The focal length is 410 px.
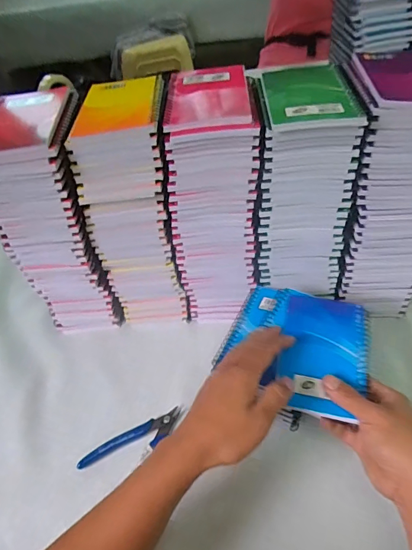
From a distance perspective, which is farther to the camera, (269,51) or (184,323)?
(269,51)

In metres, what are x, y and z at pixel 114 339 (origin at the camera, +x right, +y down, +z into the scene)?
(-0.126, 0.090, 0.567)

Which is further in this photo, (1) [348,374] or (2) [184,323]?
(2) [184,323]

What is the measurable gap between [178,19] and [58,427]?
2.038 metres

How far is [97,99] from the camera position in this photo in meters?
0.433

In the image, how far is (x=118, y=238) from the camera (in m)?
0.467

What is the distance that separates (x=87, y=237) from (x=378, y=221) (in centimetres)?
32.0

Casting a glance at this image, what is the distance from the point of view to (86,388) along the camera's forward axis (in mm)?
510

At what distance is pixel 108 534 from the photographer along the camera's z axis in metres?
0.306

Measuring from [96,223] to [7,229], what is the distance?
94mm

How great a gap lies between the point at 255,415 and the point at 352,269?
0.240 meters

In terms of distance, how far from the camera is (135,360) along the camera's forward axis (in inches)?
21.33

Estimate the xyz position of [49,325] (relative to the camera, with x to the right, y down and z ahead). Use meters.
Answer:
(-0.223, 0.071, 0.586)

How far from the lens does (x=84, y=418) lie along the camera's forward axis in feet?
1.579

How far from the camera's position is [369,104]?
0.365 metres

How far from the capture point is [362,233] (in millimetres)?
452

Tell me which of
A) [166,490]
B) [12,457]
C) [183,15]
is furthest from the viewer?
[183,15]

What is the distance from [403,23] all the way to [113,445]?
740 millimetres

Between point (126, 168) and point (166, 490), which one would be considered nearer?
point (166, 490)

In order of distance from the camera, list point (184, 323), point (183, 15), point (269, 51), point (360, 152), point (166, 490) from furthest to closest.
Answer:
point (183, 15) > point (269, 51) > point (184, 323) > point (360, 152) > point (166, 490)

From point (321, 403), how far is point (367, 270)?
188 millimetres

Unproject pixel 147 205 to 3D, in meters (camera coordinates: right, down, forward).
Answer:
(-0.062, -0.073, 0.433)

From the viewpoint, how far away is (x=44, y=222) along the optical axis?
1.410ft
